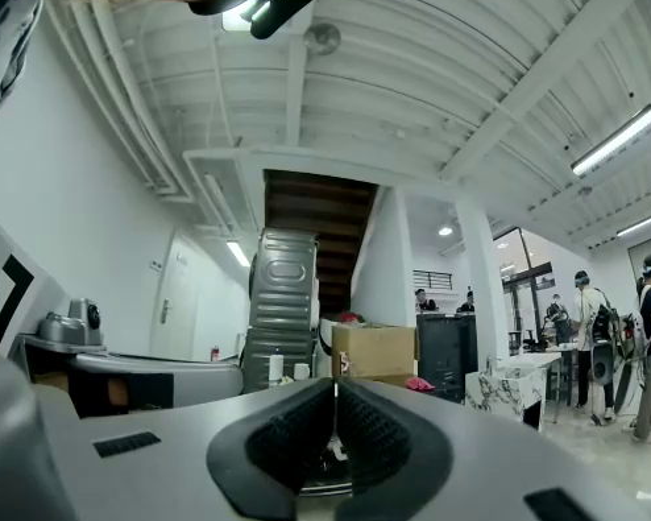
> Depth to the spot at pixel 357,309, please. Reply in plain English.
The spot at pixel 357,309 sits about 294 centimetres away.
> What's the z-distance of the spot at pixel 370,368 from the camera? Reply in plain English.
Depth: 121 centimetres.
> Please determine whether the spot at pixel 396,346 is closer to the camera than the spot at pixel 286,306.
yep
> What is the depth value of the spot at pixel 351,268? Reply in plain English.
I'd estimate 286 centimetres.
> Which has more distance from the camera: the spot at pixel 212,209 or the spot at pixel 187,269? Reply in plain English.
The spot at pixel 187,269 lies farther out.
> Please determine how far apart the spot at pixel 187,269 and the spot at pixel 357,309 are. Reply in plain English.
About 274 centimetres, straight-line.
